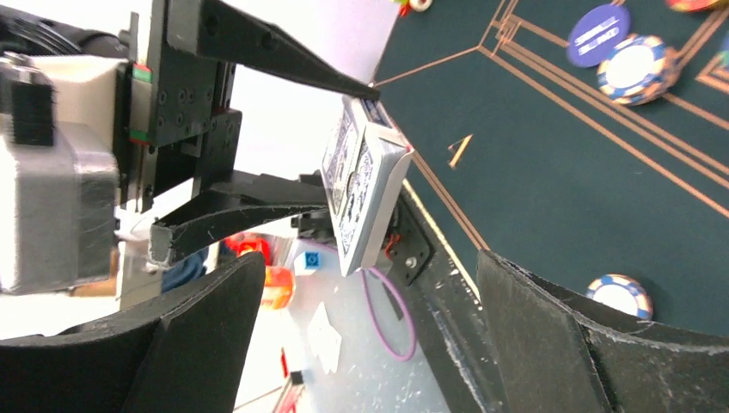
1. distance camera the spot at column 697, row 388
5.1 cm
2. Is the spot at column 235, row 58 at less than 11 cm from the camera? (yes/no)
no
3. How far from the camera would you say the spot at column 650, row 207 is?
25.6 cm
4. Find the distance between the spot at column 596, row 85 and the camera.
29.6 cm
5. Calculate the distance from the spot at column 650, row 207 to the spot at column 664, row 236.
2.1 cm
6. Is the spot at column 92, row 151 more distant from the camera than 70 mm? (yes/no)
yes
